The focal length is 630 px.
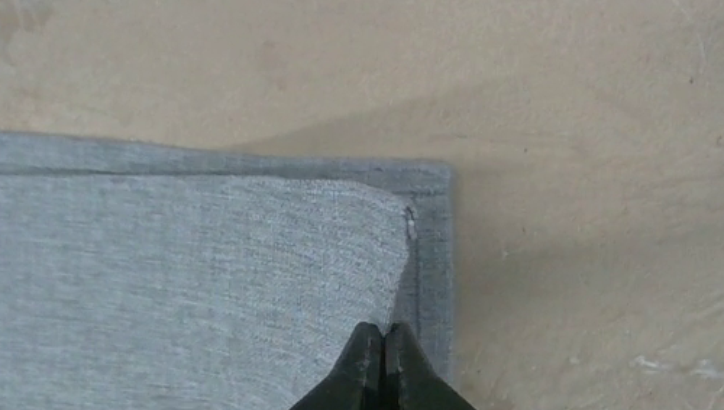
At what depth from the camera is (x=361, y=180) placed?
7.75 inches

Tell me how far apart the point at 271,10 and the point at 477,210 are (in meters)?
0.09

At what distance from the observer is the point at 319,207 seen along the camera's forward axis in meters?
0.20

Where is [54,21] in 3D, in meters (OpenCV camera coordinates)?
(-0.097, -0.058, 0.209)

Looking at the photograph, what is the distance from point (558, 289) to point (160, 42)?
0.15 metres

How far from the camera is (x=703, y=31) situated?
0.19 m

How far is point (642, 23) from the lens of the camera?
0.619 feet

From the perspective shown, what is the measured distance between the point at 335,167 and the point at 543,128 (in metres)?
0.07

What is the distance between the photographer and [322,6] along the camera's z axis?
19.9 cm

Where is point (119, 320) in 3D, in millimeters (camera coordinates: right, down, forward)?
(-79, 38, 206)

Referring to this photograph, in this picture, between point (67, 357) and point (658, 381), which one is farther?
point (67, 357)

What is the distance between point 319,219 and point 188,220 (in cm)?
4.2

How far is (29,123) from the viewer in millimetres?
210

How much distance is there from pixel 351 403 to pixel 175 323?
4.98 inches

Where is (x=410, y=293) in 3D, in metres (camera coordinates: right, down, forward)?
(0.015, 0.028, 0.194)

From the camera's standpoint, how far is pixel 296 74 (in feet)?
0.66

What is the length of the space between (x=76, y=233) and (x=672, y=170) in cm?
18.8

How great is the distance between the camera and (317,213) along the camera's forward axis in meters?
0.20

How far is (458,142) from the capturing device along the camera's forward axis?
19.4cm

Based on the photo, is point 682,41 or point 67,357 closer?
point 682,41
